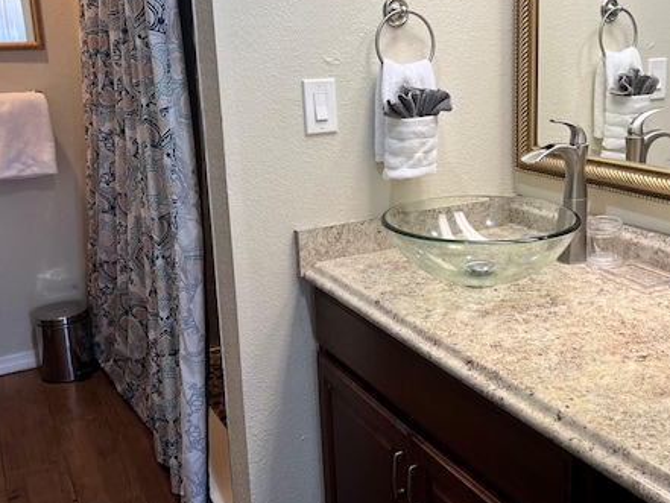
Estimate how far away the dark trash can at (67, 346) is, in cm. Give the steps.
Edges: (63, 300), (63, 383)
Actual size ≈ 32.8 cm
Apparent size = 383 − 300 = 83 px
Focal length ≈ 720 px
Distance = focal length × actual size / apparent size = 720 × 32.8 / 83 = 284.5 cm
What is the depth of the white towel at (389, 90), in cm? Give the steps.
Edges: (433, 66), (373, 150)
Actual size ≈ 22.6 cm
Apparent size = √((433 − 373)² + (150 − 66)²) = 103 px
Distance = focal length × actual size / apparent size = 720 × 22.6 / 103 = 158.0 cm
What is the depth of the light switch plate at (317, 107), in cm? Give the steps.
Edges: (318, 78), (320, 134)
Actual size ≈ 11.9 cm
Apparent size = √((320 − 318)² + (134 − 78)²) = 56 px
Distance = focal length × actual size / apparent size = 720 × 11.9 / 56 = 153.0 cm
